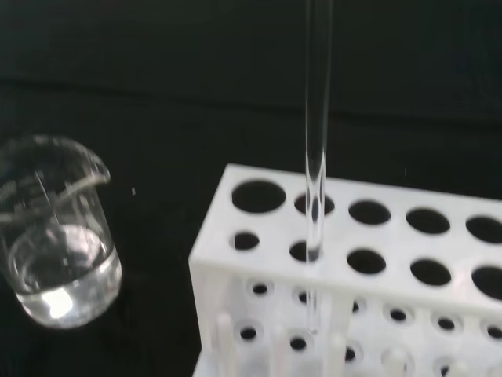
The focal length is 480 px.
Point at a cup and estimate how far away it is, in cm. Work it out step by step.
Location: (56, 236)
Edge pixels: (61, 137), (61, 327)
Apparent size = 327 - 137 = 190 px
Real size ≈ 11.7 cm
Distance = focal length · real size / apparent size = 480 · 11.7 / 190 = 29.6 cm
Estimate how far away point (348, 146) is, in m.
0.428
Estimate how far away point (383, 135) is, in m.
0.440
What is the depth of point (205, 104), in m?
0.482
